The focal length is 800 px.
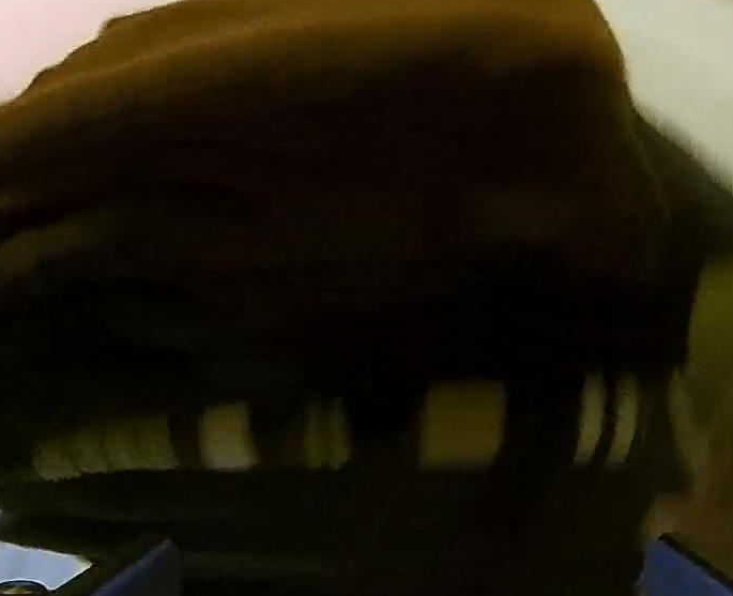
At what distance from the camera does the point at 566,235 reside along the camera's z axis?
24.1cm

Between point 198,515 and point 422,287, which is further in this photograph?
point 198,515

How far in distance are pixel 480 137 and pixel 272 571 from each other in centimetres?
24.7

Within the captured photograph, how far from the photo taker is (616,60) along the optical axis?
0.212 metres

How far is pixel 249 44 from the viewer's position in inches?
9.15

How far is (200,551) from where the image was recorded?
0.368 m

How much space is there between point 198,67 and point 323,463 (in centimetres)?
17.1

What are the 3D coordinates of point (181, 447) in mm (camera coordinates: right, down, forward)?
(-79, 62, 326)

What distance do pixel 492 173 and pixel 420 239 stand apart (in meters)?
0.030

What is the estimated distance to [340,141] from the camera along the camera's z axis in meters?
0.241

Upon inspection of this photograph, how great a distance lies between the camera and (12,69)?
90.8cm

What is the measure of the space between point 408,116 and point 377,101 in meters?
0.010

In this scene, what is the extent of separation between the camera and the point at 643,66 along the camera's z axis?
613mm

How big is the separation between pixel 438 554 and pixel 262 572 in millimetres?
93

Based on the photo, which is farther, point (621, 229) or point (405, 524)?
point (405, 524)

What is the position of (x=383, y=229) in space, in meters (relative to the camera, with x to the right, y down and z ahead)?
(0.005, -0.021, 0.246)

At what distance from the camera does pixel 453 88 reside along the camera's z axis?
0.226m

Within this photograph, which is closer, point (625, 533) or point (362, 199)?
point (362, 199)

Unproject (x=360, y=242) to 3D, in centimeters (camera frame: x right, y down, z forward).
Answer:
(-0.2, -1.7, 24.9)

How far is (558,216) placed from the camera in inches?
9.34

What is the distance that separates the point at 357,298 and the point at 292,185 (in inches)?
1.98
